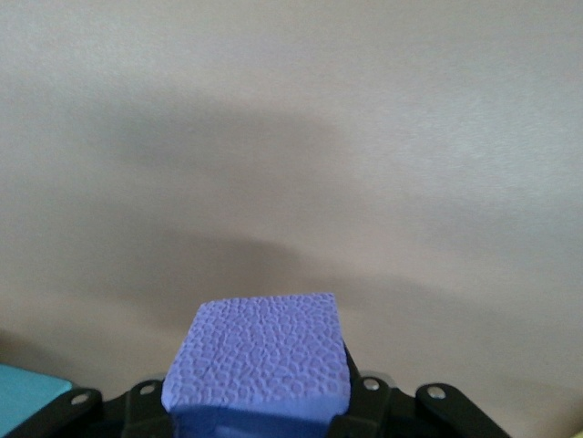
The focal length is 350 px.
Tell me the distance from the camera to pixel (298, 166).
a: 106 mm
b: 213 mm
c: 150 mm
b: 213 mm
Are the camera and pixel (80, 280) separated by more than 520 mm?
a: No
b: Yes
a: No
How far from the camera would you say pixel (215, 42) is?
a: 309 mm
b: 201 mm
b: 201 mm
What's the camera depth reading for pixel (349, 359)?
a: 252 mm
b: 67 mm
c: 130 mm
c: 130 mm
How far apart are pixel (389, 295) and pixel (298, 166) in real space, point to point?
a: 101 mm
b: 178 mm
a: 101 mm
Along the viewing direction, how far away is pixel (480, 388)?
a: 116 mm
b: 166 mm
c: 236 mm
d: 82 mm
c: 236 mm
